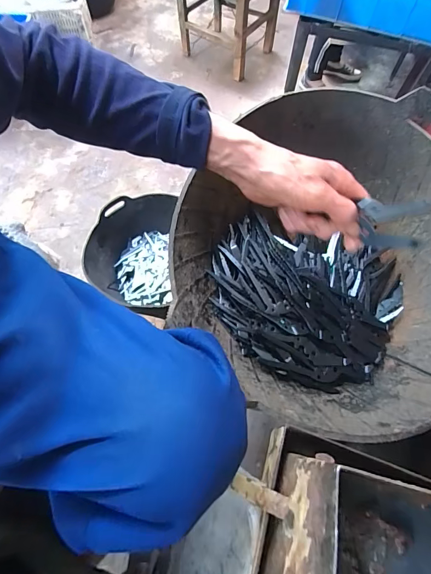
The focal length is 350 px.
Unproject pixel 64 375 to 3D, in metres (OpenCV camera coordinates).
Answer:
(-0.098, 0.054, 0.252)

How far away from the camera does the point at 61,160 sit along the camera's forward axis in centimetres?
156.6

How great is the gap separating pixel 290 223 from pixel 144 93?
0.614ft

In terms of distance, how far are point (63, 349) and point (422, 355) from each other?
16.45 inches

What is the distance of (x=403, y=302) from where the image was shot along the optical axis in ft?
1.774

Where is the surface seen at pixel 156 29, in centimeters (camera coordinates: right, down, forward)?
(-40.1, -176.8, 210.1)

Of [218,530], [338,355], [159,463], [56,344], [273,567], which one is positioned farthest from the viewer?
[338,355]

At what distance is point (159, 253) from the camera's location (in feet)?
4.229

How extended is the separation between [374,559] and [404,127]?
511mm

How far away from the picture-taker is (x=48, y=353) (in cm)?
25.8

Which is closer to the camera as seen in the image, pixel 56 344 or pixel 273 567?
pixel 56 344

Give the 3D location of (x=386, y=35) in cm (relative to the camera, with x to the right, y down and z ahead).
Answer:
(51.1, -75.2, 87.7)

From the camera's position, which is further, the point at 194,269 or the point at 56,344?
the point at 194,269

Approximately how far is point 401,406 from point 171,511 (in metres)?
0.289

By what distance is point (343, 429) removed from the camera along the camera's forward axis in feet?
1.249

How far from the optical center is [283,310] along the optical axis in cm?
49.3

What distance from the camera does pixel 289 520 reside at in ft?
1.074

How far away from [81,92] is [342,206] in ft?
0.824

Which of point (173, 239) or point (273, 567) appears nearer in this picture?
point (273, 567)

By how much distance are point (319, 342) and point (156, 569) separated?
466mm

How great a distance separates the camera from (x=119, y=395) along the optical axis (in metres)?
0.239

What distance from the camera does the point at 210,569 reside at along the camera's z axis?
0.407 m

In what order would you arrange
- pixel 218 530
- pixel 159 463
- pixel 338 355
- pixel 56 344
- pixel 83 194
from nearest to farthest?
1. pixel 159 463
2. pixel 56 344
3. pixel 218 530
4. pixel 338 355
5. pixel 83 194
